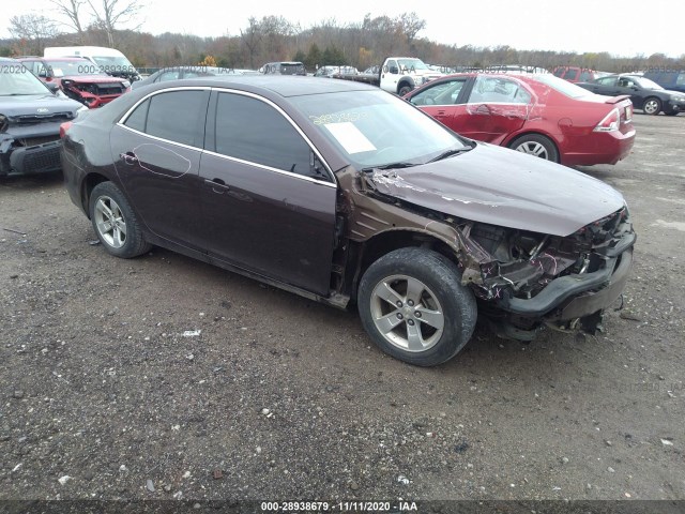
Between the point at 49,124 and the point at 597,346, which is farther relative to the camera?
the point at 49,124

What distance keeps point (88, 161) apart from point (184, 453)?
3088 millimetres

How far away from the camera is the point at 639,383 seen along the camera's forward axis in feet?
9.84

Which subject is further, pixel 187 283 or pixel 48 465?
pixel 187 283

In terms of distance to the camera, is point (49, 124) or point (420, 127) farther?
point (49, 124)

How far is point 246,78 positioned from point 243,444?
2.74 metres

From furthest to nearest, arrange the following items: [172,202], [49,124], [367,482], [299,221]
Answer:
[49,124] → [172,202] → [299,221] → [367,482]

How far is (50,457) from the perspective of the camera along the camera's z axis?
94.3 inches

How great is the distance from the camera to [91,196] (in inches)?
179

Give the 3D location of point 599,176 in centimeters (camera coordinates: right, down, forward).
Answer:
(429, -135, 816)

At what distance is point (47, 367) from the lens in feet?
9.99

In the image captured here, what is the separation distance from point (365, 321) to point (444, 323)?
58 cm

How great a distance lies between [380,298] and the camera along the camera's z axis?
10.2 ft

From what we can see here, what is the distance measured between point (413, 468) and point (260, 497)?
0.74m

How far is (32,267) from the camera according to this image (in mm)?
4426

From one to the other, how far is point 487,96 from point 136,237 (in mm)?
5598

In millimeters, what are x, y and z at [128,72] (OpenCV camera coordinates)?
(-8086, -6991, 18547)

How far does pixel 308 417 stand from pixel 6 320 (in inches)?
96.5

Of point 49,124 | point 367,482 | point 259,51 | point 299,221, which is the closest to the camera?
point 367,482

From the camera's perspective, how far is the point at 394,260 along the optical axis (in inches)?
117

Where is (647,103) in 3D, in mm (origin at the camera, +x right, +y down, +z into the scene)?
(11754, -5929, 18906)

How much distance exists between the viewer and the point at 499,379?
3.04 meters

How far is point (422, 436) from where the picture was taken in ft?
8.45
